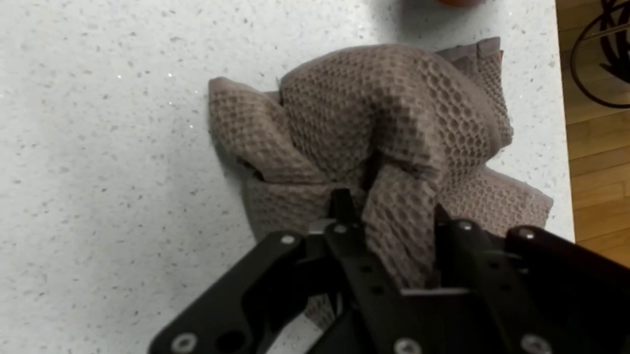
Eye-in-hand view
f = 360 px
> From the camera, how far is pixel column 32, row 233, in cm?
19.2
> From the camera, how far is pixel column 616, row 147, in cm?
114.3
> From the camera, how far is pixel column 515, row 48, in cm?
20.6
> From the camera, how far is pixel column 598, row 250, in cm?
119.4
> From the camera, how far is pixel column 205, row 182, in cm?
19.8
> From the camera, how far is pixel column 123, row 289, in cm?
20.3
